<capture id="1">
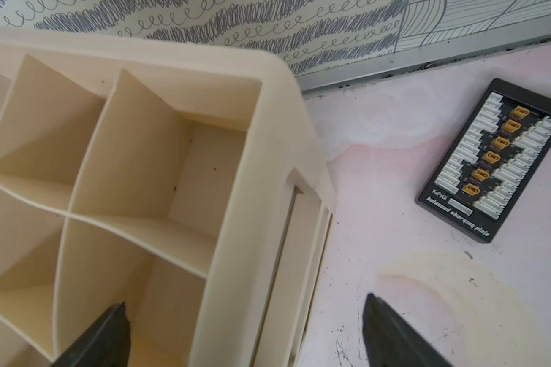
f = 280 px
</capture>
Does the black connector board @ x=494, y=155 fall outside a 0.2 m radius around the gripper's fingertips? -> yep
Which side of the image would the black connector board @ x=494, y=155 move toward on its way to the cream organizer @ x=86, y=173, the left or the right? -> left
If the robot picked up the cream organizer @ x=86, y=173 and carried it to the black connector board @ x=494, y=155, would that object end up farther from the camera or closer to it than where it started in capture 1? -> farther
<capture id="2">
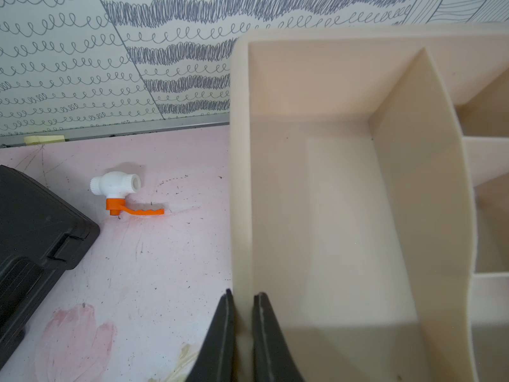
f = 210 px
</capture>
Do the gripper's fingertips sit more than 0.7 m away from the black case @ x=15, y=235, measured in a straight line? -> nope
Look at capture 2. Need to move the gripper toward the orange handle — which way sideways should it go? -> left
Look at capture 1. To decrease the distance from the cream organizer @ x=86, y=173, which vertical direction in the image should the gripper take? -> up
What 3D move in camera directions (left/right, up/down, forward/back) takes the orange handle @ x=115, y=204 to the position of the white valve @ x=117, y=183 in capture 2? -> 0.005 m to the right; 0.032 m up; 0.002 m back
